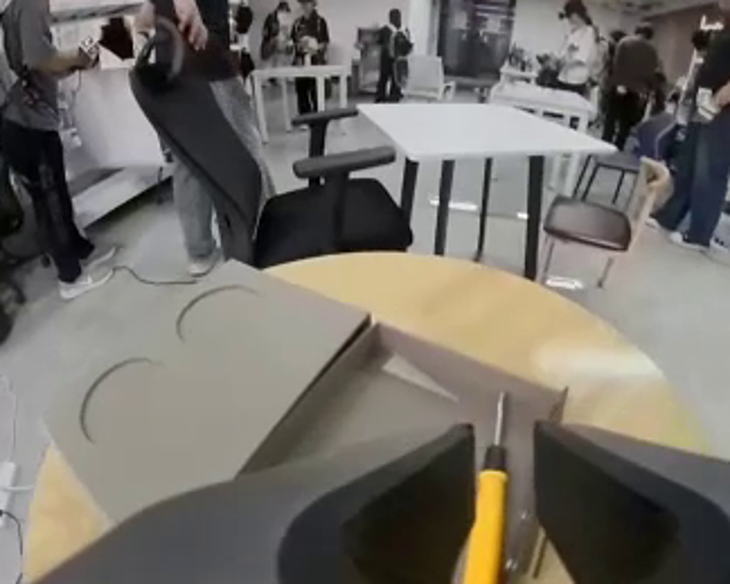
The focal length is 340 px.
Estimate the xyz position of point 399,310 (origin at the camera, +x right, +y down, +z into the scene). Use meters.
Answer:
(0.039, 0.021, 0.392)

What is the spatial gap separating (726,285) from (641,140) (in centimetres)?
118.0

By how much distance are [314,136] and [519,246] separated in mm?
1235

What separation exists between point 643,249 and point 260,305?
2214mm

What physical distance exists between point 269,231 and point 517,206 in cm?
168.9

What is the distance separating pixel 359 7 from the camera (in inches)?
185.48

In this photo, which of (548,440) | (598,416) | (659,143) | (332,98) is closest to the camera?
(548,440)

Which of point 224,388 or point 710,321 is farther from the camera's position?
point 710,321

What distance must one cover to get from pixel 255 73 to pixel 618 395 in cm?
397.4

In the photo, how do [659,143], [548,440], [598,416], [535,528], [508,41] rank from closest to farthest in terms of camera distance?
[548,440]
[535,528]
[598,416]
[659,143]
[508,41]

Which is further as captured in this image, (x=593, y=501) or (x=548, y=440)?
(x=548, y=440)

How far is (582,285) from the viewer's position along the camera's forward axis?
1437 millimetres

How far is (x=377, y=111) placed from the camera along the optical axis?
1.146 meters

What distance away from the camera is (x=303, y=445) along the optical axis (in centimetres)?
25.8

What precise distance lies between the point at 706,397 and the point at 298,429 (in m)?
1.497

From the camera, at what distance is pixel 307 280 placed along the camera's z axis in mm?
447

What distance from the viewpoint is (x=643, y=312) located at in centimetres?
124.1

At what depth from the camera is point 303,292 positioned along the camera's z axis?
1.142 ft

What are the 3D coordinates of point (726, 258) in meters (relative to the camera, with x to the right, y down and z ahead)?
(2.362, -0.186, 1.411)

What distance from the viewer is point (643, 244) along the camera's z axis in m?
1.656

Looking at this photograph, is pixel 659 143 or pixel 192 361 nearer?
pixel 192 361

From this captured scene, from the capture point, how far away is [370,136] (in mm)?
3572

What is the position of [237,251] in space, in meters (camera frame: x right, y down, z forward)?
(-0.360, -0.108, 0.992)
